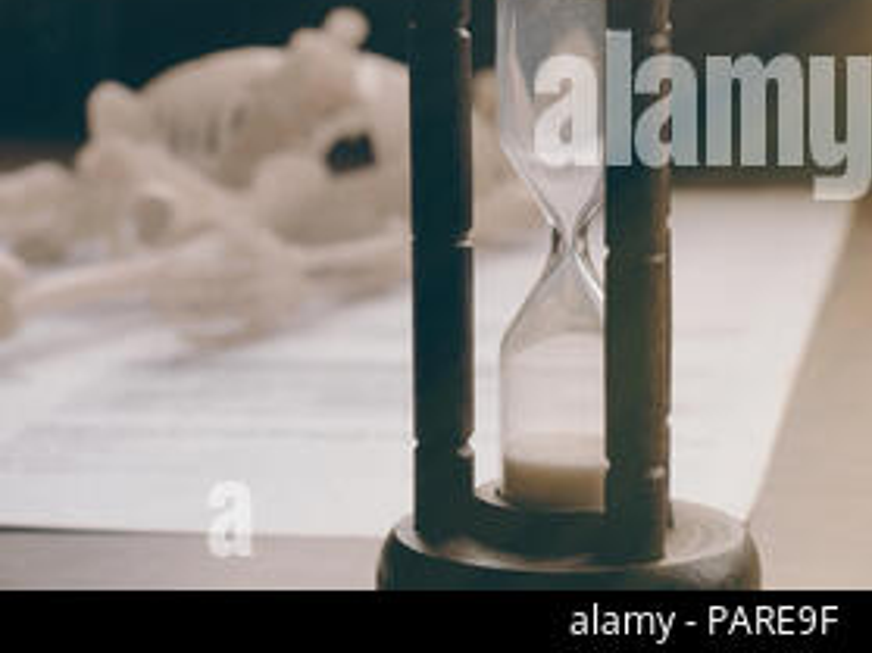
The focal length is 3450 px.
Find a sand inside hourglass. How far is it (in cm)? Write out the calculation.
Location: (554, 470)
Endpoints: (504, 467), (604, 476)
Span in pixels = sqrt((604 - 504)^2 + (476 - 467)^2) = 100 px
Physical span: about 1.1 cm
Distance from the camera = focal length * physical span / span in pixels = 3450 * 1.1 / 100 = 38.0 cm
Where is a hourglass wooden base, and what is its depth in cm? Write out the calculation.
Location: (511, 570)
Endpoints: (379, 567), (754, 557)
Span in pixels = sqrt((754 - 379)^2 + (567 - 557)^2) = 375 px
Physical span: about 4.0 cm
Distance from the camera = focal length * physical span / span in pixels = 3450 * 4.0 / 375 = 36.8 cm
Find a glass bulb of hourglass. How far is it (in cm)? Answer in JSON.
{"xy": [567, 204], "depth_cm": 37.2}
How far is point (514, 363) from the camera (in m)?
0.379
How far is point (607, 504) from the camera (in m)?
0.368
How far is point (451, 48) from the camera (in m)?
0.366
